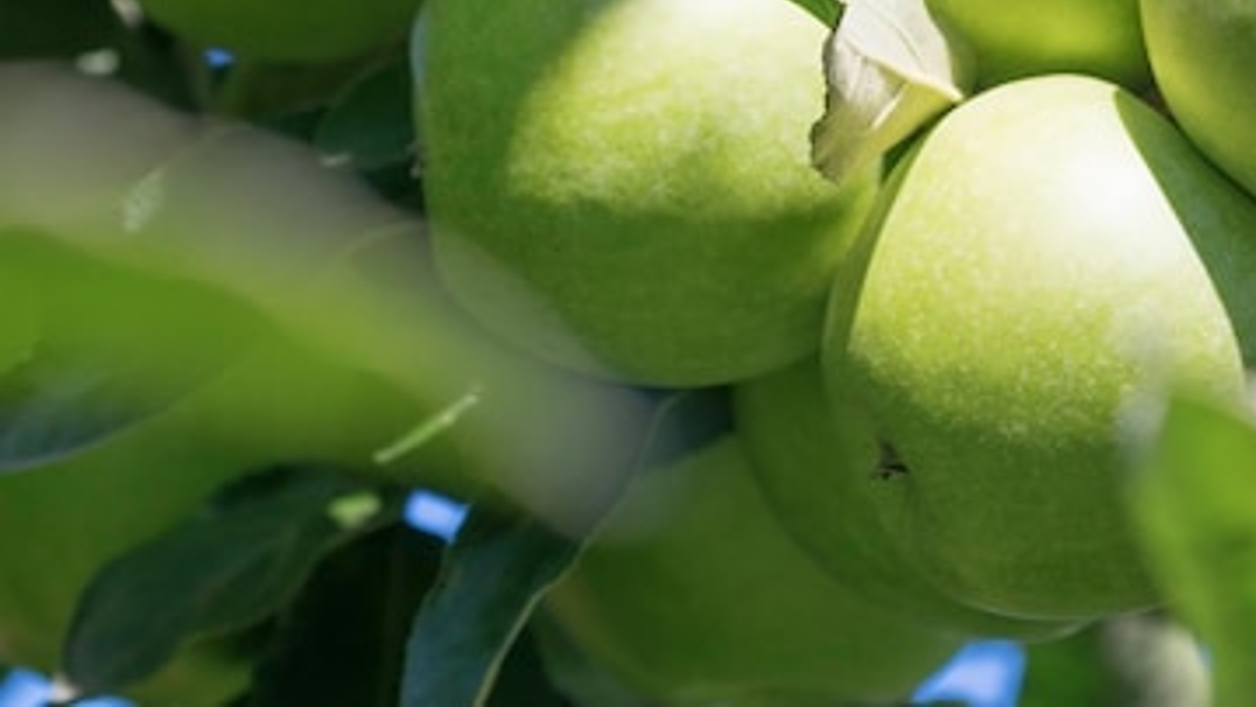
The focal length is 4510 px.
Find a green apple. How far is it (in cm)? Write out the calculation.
Location: (1047, 334)
Edge pixels: (928, 572), (1159, 117)
Size in the image = √((1159 − 928)² + (572 − 117)²) = 510 px
Physical size ≈ 7.2 cm
Distance = focal length × physical size ÷ size in the image = 4510 × 7.2 ÷ 510 = 63.7 cm
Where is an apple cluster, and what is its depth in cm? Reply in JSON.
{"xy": [1075, 141], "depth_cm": 64.7}
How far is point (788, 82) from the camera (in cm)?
67.1
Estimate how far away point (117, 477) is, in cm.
81.7
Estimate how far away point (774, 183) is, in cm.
66.6
